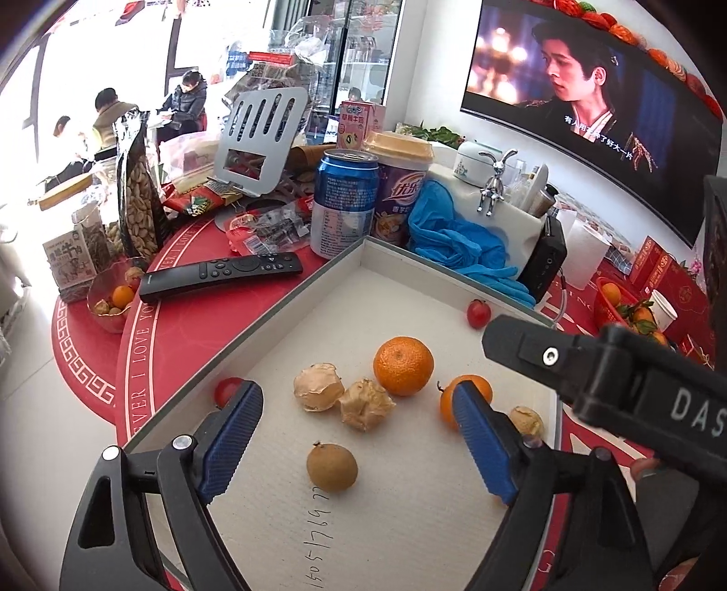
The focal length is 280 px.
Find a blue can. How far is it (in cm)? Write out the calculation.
Location: (343, 205)
Endpoints: (314, 202), (374, 207)
Span in the image = sqrt((374 - 314)^2 + (207 - 202)^2) = 60 px
Physical span ≈ 5.7 cm
Depth = focal length * physical span / span in the image = 280 * 5.7 / 60 = 26.6 cm
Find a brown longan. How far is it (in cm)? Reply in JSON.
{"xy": [332, 467], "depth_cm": 11.6}
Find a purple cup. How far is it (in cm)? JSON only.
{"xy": [402, 191], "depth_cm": 27.3}
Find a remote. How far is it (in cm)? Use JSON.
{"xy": [222, 272], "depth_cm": 22.5}
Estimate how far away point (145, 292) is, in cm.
19.1
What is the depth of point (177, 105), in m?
1.589
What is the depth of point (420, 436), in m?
0.158
